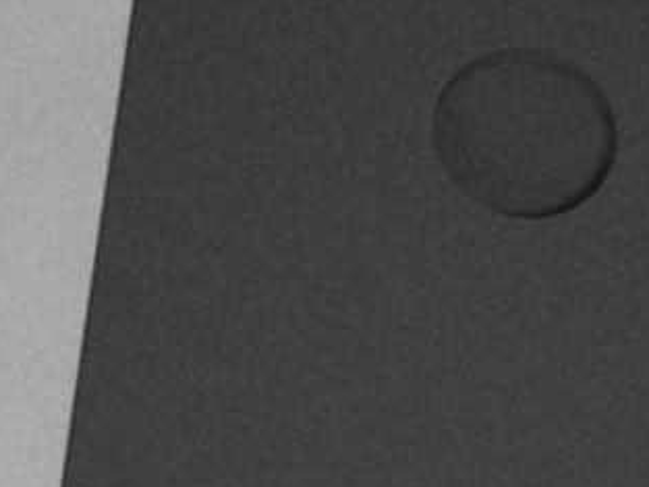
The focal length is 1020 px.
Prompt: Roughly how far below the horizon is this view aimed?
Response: About 73 degrees

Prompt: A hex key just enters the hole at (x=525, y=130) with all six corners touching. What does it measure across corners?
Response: About 0.05 metres

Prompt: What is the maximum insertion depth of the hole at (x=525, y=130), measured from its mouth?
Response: About 0.01 metres

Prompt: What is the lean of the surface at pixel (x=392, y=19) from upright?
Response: About 90 degrees

